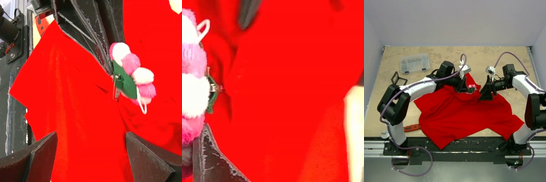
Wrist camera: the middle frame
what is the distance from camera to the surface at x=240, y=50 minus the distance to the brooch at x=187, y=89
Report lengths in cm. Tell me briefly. 18.3 cm farther.
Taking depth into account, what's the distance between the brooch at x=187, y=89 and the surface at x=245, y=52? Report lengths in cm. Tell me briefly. Estimated: 19.0 cm.
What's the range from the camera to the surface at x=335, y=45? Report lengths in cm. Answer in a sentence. The camera is 36.4 cm from the surface at x=335, y=45.
